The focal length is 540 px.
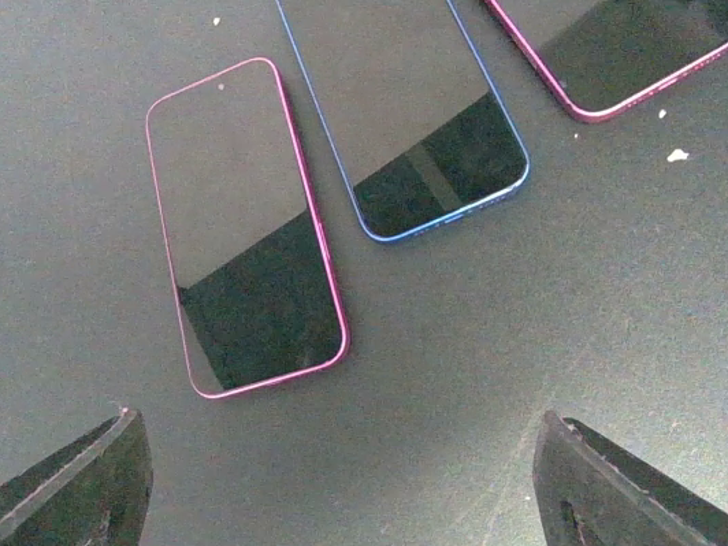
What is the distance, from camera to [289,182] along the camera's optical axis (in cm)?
22.9

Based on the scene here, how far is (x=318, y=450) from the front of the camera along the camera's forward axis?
0.695ft

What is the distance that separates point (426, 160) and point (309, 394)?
0.106 m

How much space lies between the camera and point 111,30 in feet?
0.940

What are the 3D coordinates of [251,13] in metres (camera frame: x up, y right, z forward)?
(0.132, -0.057, 0.265)

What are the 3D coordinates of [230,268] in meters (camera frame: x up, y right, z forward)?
(0.002, -0.058, 0.232)

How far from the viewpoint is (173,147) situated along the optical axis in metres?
0.251

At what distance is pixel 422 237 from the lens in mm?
220

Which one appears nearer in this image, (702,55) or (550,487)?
(550,487)

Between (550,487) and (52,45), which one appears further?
(52,45)

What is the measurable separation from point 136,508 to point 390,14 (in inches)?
8.57

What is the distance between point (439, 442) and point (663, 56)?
0.555 feet

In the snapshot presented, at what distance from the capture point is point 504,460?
19.6cm

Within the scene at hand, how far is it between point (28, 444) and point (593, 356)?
0.816 ft

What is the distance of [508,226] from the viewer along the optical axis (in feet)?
0.697

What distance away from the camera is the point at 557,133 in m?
0.216

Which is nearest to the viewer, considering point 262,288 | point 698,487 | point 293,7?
point 698,487

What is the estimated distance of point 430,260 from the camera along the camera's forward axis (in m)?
0.217

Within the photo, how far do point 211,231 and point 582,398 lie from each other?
16.4 centimetres

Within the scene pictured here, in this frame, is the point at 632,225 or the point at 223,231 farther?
the point at 223,231

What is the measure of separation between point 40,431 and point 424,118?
0.225m

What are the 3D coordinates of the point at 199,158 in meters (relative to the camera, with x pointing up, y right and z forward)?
(0.054, -0.077, 0.246)

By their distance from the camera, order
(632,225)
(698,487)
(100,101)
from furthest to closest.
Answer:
(100,101) > (632,225) > (698,487)
